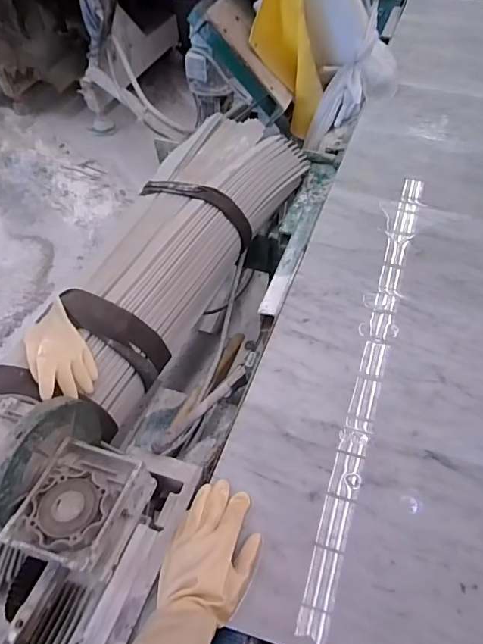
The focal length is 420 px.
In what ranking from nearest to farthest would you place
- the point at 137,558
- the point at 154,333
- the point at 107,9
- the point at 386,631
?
the point at 386,631
the point at 137,558
the point at 154,333
the point at 107,9

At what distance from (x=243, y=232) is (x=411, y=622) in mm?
888

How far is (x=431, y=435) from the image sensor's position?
0.629m

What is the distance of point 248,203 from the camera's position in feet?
3.535

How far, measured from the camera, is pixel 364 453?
613 mm

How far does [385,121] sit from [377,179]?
0.301m

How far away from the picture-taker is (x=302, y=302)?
81.9cm

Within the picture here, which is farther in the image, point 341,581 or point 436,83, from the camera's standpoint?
point 436,83

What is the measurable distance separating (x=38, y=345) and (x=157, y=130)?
1749 mm

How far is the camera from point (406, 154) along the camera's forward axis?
111.9 centimetres

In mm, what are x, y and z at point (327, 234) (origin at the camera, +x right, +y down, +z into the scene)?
(193, -189, 944)

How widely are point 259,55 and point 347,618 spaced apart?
52.67 inches

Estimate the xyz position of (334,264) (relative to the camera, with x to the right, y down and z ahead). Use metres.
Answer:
(0.199, -0.118, 0.886)

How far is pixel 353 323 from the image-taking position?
0.778m

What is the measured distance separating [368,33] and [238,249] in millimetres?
749

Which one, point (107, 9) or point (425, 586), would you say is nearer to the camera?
point (425, 586)

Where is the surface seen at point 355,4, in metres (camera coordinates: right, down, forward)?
(0.320, -0.864, 1.226)

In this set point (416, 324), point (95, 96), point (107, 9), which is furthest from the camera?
point (95, 96)

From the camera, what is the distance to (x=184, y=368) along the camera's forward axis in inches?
48.47

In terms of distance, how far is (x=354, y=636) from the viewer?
474mm

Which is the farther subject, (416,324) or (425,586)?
(416,324)

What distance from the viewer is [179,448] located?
0.914m

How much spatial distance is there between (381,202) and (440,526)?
0.745 m
